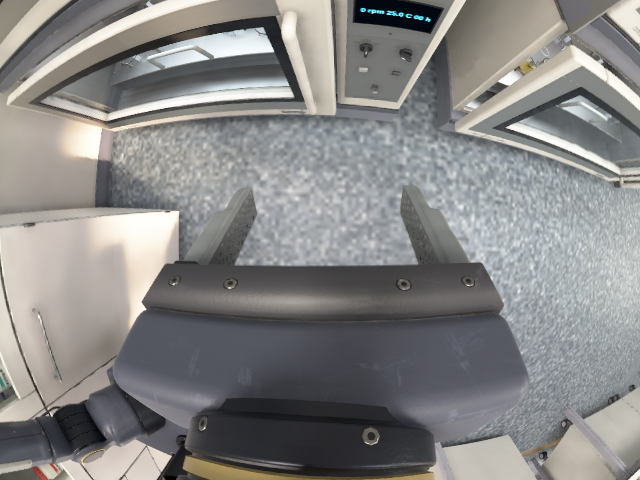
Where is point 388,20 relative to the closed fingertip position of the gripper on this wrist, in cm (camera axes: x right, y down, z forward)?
(11.4, -35.6, 17.1)

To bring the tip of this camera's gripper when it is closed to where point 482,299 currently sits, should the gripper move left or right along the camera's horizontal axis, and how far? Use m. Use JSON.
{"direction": "right", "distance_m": 0.042}

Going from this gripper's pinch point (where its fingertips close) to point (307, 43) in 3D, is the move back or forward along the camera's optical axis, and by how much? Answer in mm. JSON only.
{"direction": "forward", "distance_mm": 225}

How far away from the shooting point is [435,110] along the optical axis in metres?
0.930

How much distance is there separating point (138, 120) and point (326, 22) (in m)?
0.844

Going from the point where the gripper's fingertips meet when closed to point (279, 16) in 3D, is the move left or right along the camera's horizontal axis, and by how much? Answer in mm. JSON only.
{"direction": "left", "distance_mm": 68}

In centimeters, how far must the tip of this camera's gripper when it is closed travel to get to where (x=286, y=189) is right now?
88.5

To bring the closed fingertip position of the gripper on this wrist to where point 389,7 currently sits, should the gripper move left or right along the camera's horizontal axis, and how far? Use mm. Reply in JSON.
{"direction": "right", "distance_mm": 108}

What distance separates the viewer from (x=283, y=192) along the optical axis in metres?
1.021

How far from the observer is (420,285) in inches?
2.76

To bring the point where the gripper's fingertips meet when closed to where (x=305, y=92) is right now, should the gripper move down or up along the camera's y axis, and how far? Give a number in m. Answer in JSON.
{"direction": "up", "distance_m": 0.306}

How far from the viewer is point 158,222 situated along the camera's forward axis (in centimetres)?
86.1

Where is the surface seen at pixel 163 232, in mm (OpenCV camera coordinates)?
(-610, -29, 899)

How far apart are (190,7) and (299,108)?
1.693ft

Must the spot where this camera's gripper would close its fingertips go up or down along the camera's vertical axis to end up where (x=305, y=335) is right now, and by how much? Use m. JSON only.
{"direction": "down", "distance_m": 0.048}

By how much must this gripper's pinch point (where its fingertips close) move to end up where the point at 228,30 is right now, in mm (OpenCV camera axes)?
(-161, -333, 168)

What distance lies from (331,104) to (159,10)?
54.0 centimetres

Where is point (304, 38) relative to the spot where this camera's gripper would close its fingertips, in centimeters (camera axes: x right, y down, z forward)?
(-3.2, -33.2, 20.8)

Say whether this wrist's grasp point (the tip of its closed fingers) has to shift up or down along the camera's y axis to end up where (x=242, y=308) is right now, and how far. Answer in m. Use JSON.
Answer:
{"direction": "down", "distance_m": 0.044}

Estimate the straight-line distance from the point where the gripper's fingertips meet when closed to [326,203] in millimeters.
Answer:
861
